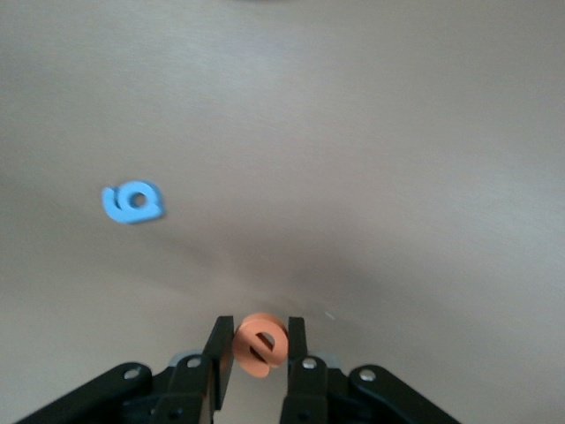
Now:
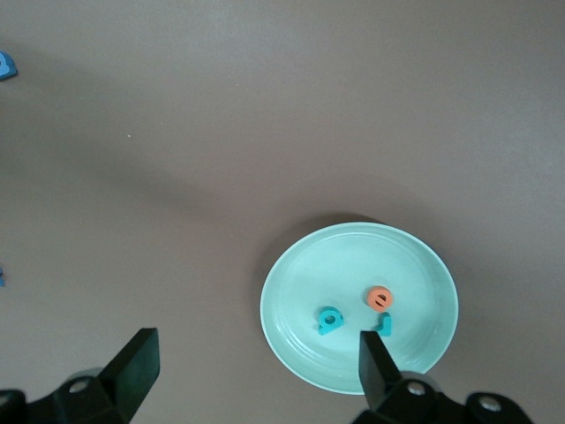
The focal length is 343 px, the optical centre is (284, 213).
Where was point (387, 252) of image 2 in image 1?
out of view
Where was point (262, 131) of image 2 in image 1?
[529, 321]
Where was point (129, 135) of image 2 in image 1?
[330, 316]
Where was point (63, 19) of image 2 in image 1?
[262, 146]
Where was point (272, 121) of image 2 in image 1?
[545, 310]
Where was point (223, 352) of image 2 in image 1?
out of view
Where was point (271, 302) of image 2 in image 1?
out of view
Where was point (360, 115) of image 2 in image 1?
out of view
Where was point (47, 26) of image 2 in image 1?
[233, 152]
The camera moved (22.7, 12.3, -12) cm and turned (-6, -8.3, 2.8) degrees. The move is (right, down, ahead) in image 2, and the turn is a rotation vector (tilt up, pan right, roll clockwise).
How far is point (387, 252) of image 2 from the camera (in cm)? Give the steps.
In image 1: out of view, so can't triangulate
Estimated depth ≈ 34.5 cm
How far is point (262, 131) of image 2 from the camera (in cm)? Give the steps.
In image 1: (529, 321)
Lens distortion: small
Without the rotation = (529, 321) rotated by (6, 8.3, -2.8) degrees = (610, 279)
Disparity in x = 610 − 262 = 348 px
Pixels from centre = 610 − 284 = 326 px
Depth = (focal length × move right − pixels from centre × move ahead) ÷ disparity = (343 × 22.7 − 326 × (-12)) ÷ 348 = (7786.1 − (-3912)) ÷ 348 = 11698.1 ÷ 348 = 33.6 cm
